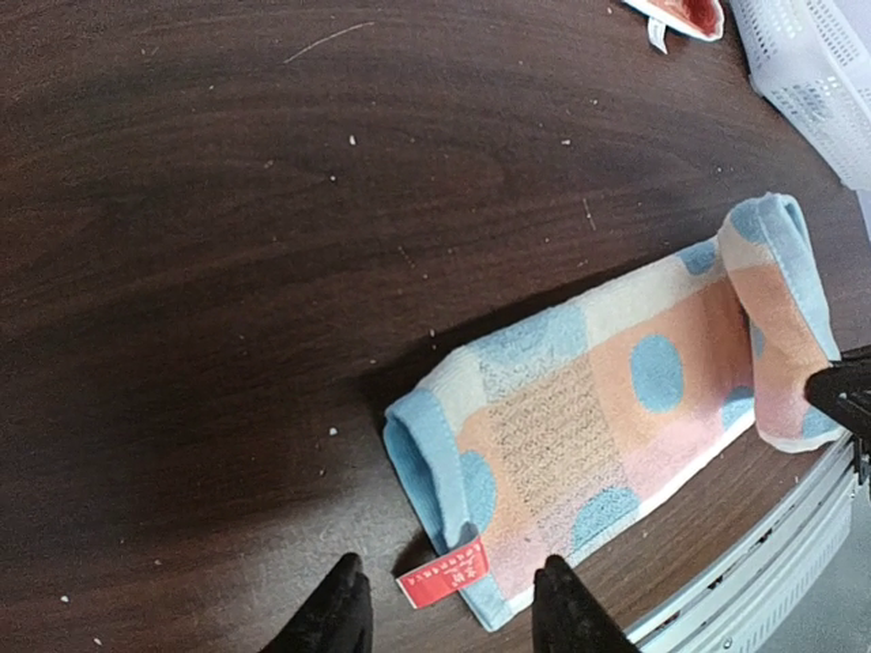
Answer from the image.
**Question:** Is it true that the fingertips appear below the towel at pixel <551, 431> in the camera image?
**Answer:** yes

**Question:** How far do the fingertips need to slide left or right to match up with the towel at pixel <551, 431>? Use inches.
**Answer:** right 2

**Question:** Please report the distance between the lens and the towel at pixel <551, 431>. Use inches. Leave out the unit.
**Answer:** 8

